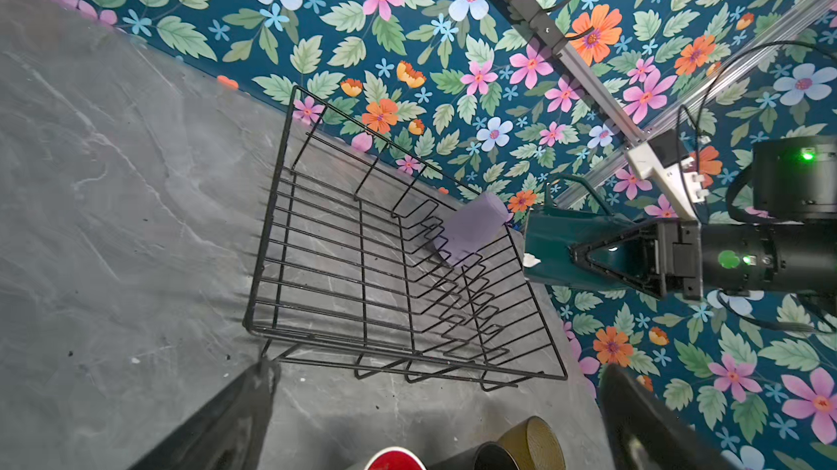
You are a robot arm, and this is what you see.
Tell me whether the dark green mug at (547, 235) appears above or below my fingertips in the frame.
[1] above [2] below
1
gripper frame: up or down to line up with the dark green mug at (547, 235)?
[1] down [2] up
1
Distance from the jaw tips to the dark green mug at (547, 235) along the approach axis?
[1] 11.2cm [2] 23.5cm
2
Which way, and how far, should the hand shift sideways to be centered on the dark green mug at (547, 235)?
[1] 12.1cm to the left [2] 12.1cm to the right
2
